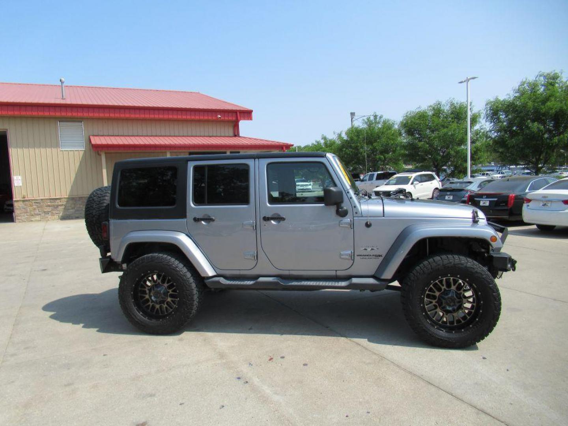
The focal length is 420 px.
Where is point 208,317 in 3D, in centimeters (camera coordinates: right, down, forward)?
(-92, 127, 508)

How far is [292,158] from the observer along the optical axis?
4.37 meters

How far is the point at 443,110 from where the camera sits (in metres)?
32.0

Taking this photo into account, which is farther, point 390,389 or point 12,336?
point 12,336

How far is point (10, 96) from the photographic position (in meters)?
17.3

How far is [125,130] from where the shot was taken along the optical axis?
18.7 m

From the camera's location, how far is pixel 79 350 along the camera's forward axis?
4180mm

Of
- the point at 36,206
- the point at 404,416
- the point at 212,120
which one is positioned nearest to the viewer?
the point at 404,416

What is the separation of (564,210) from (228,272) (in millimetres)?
9037

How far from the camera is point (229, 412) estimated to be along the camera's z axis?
303 centimetres

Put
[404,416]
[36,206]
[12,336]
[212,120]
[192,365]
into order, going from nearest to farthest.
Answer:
[404,416], [192,365], [12,336], [36,206], [212,120]

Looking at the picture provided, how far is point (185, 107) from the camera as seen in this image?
19672 mm

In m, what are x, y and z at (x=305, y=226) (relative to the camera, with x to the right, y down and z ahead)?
(0.22, 0.14, 4.24)

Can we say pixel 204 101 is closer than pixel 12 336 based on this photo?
No

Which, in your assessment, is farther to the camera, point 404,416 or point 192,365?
point 192,365

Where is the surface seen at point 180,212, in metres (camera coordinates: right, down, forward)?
(-1.11, -0.01, 4.50)

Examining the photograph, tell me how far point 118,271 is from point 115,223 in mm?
531

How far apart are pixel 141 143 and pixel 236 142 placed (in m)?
4.30

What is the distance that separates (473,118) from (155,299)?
1246 inches

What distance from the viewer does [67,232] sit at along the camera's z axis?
534 inches

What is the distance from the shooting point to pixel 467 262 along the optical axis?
3910 millimetres

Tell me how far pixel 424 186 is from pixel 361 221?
18.9 m

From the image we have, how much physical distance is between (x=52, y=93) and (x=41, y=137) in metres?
3.82
